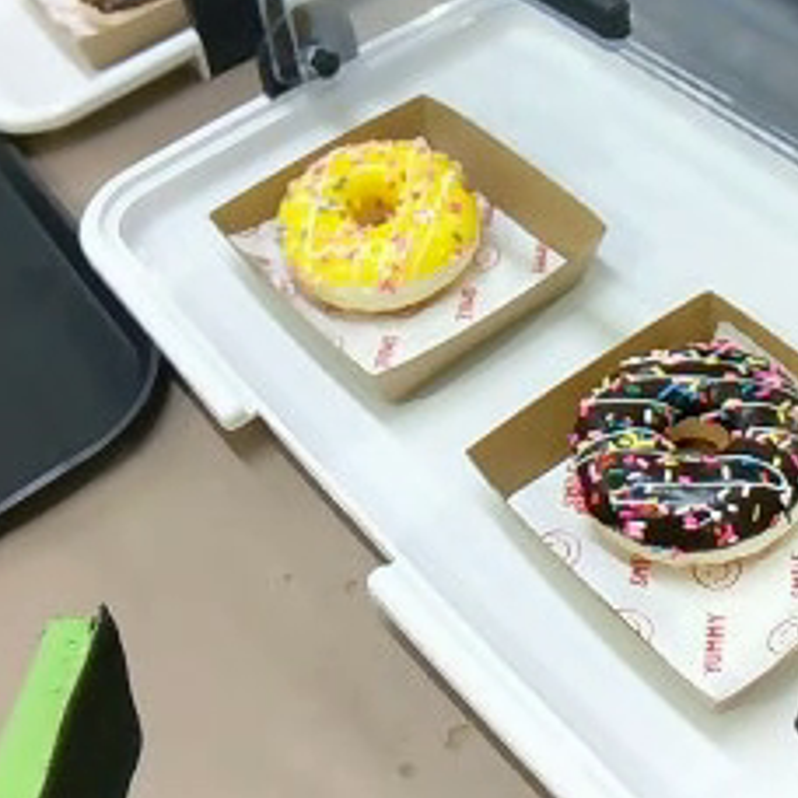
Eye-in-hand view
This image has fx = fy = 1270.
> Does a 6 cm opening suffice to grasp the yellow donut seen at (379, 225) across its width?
No.
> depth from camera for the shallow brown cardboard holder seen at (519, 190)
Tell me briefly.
59.5 cm.
